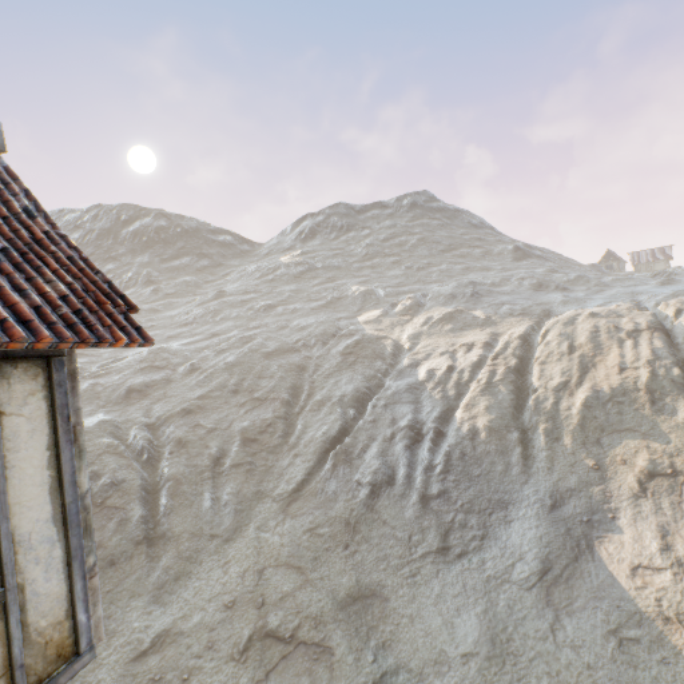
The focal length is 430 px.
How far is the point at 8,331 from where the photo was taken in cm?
326

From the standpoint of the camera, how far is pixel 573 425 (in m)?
23.8

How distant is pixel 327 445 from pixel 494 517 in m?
11.1

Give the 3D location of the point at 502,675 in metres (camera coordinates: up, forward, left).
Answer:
(-10.93, 13.40, -5.29)

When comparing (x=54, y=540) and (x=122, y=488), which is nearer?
(x=54, y=540)

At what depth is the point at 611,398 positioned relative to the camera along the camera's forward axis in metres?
24.7

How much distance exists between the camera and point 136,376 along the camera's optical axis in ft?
127

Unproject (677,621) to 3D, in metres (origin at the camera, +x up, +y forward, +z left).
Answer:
(-9.42, 13.62, -11.30)

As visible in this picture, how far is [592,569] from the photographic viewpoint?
16.2 metres

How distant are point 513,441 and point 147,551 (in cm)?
1992

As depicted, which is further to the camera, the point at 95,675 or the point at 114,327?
the point at 95,675

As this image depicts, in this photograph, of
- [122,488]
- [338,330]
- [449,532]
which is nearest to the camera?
[449,532]

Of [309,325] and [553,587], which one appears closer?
[553,587]

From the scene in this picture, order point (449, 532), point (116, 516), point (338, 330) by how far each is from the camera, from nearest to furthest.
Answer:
point (449, 532) < point (116, 516) < point (338, 330)

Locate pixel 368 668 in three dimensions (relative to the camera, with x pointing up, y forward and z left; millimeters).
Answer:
(-11409, 14432, -931)

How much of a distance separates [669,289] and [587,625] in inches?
1684

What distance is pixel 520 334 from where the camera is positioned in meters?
36.0

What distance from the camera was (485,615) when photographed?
15523 mm

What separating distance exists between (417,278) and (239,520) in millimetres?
53467

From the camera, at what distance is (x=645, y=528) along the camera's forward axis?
17.3 metres

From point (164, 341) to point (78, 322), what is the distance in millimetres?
51472

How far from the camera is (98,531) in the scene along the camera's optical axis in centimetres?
2141

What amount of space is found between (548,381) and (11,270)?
97.4ft
